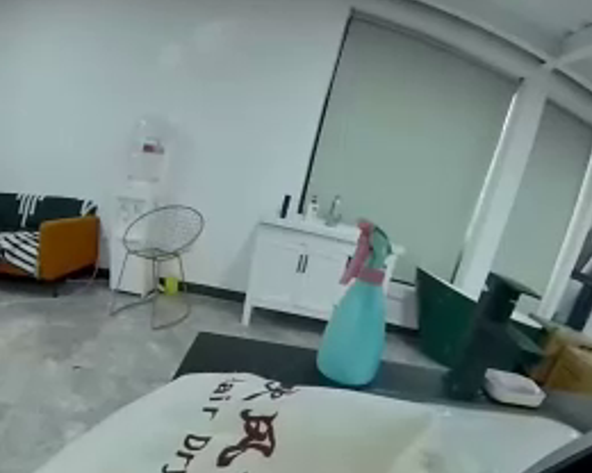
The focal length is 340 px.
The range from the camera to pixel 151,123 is 2.78 m.
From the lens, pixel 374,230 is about 0.37 m away.
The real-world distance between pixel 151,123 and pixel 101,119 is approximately 0.44 m.
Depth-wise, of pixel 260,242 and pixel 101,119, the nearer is pixel 260,242.
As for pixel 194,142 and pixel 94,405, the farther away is pixel 194,142.
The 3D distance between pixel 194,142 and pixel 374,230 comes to 2.68 m.
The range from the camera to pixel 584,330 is 2.96 m.
